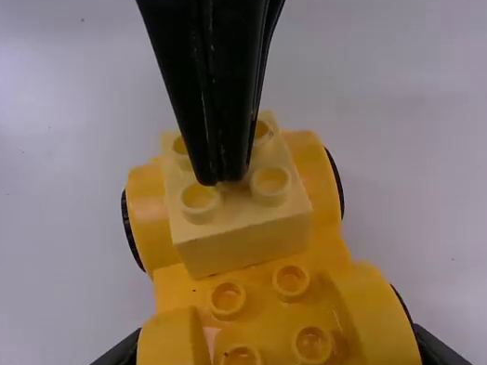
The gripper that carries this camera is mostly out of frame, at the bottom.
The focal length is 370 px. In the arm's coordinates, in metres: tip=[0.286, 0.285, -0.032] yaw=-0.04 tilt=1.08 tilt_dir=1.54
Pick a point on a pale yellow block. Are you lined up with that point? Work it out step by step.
Pale yellow block: at (243, 239)
Going straight down, the gripper lands at: (280, 347)
Offset right in the picture ~ -0.009 m
Offset up in the picture ~ 0.020 m
Picture right, in the arm's axes = (cos(yaw), sin(yaw)) = (cos(-0.04), sin(-0.04)) = (0.999, -0.040)
Picture up, in the arm's axes = (-sin(yaw), cos(yaw)) = (0.040, 0.999)
Move = offset right * picture right + offset up * picture up = -0.009 * (0.999, -0.040) + 0.020 * (0.040, 0.999) = (-0.008, 0.020) m
Goal = tip + move = (0.286, 0.285) + (-0.008, 0.020) = (0.278, 0.305) m
Distance to move = sqrt((-0.008)**2 + 0.020**2) = 0.022 m
Lined up (within 0.02 m)? 0.022 >= 0.02, so no
